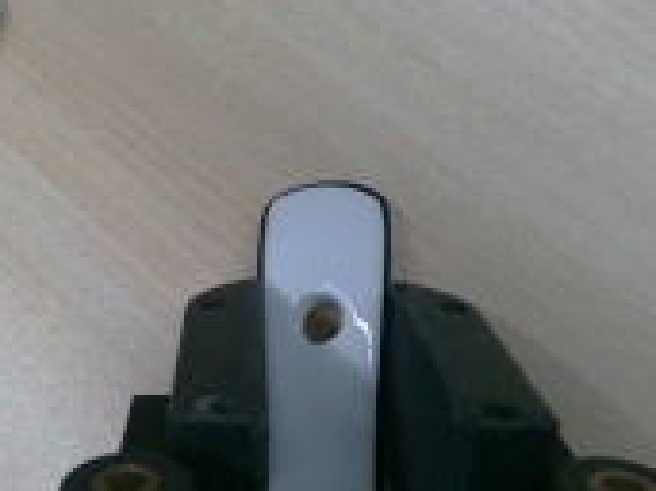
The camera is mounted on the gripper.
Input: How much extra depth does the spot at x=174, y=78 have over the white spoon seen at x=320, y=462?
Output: My estimate is 3.5 centimetres.
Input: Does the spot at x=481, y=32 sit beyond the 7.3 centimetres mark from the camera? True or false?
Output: True
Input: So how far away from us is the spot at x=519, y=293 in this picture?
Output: 11.4 centimetres, roughly.
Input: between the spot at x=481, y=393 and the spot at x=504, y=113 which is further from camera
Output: Looks like the spot at x=504, y=113.
